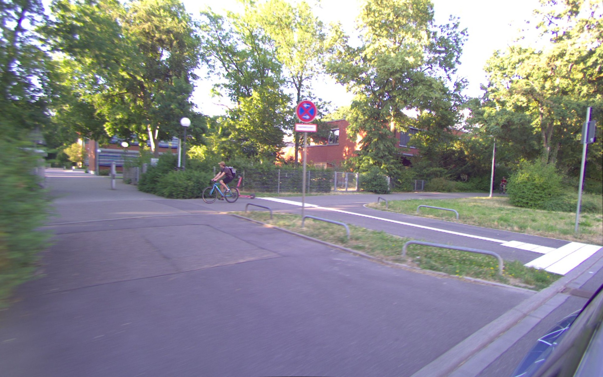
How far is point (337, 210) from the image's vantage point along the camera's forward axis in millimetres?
11732

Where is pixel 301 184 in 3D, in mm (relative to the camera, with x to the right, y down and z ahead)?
(285, -23, 21117)

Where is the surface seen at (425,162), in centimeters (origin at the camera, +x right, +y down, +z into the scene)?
(1459, -246, 3566)

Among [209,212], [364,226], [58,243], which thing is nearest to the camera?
[58,243]

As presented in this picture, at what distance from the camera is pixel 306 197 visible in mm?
17154

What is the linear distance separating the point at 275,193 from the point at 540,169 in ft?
45.9

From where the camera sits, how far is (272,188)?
1977 cm

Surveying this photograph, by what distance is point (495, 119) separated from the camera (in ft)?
57.7

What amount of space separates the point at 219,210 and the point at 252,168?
26.4 feet

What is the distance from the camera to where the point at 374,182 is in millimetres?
22875

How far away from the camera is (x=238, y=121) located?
3308cm

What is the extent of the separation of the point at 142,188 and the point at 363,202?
1317cm

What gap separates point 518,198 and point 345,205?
9938mm

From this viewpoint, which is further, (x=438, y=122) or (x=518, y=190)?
(x=438, y=122)

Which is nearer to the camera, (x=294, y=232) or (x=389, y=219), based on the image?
(x=294, y=232)

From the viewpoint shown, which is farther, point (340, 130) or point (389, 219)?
point (340, 130)

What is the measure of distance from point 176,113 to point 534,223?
635 inches

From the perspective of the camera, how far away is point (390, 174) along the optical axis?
27.1 meters

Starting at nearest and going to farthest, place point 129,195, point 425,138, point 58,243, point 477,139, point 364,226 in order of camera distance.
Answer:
point 58,243, point 364,226, point 129,195, point 425,138, point 477,139

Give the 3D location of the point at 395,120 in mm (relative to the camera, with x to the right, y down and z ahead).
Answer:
(10381, -6521, 32847)

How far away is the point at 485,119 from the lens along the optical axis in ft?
60.5

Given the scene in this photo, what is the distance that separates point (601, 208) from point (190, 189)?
63.6 ft

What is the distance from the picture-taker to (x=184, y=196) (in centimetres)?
1448
